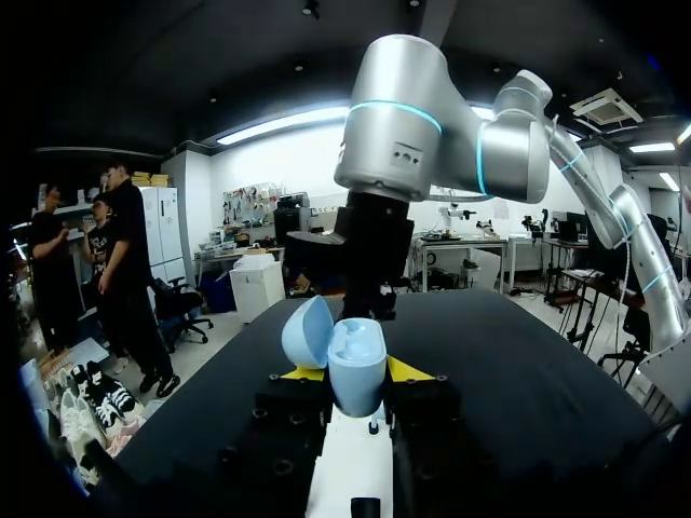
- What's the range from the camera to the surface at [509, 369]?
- 27.3 centimetres
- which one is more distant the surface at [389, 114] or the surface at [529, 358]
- the surface at [529, 358]
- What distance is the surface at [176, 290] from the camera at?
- 174.3 centimetres
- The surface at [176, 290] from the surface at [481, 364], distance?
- 251.2 centimetres
